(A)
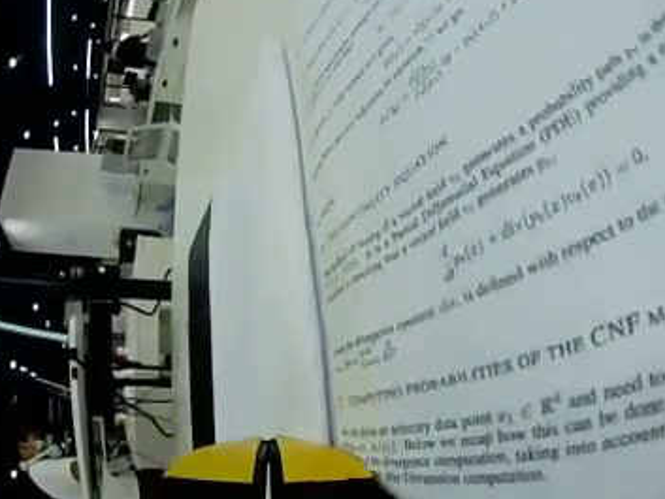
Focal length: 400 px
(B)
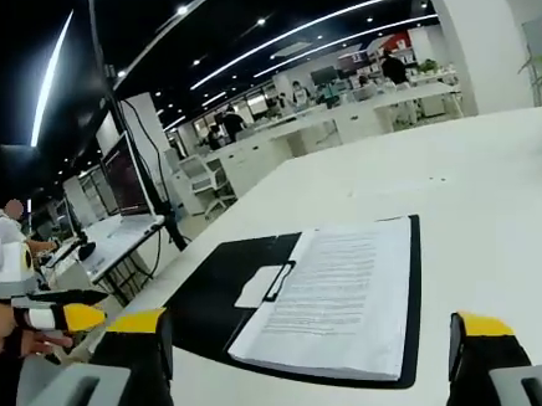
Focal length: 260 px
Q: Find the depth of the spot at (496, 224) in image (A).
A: around 6.7 centimetres
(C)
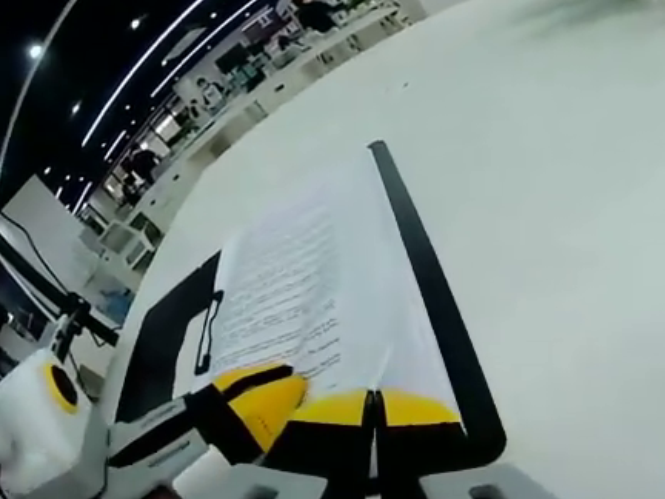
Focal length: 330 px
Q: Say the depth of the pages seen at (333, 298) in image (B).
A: around 32.4 centimetres
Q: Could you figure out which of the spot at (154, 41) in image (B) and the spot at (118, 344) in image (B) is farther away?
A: the spot at (154, 41) in image (B)
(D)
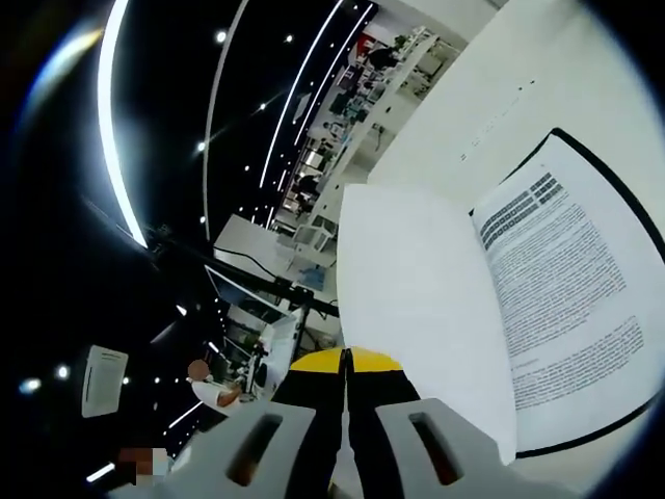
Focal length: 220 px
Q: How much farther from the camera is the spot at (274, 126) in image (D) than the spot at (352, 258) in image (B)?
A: 388.3 centimetres
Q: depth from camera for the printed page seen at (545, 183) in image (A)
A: around 5.8 centimetres
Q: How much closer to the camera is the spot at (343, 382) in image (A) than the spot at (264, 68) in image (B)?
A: 563.3 centimetres
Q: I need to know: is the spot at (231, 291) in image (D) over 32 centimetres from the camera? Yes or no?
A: yes
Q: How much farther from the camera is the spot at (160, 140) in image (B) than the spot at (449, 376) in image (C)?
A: 429.7 centimetres
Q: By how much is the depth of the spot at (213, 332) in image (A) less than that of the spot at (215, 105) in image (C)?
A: 503.1 centimetres
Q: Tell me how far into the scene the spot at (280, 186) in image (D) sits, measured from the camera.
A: around 572.0 centimetres
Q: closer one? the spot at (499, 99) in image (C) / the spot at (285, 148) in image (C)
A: the spot at (499, 99) in image (C)
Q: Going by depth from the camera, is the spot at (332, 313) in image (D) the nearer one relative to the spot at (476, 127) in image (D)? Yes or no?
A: no
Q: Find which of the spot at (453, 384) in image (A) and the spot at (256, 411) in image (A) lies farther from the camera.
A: the spot at (256, 411) in image (A)
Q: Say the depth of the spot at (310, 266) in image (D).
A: around 415.7 centimetres
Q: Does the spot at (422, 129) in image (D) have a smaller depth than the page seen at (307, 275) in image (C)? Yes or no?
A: no
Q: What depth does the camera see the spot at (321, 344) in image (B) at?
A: around 26.1 centimetres
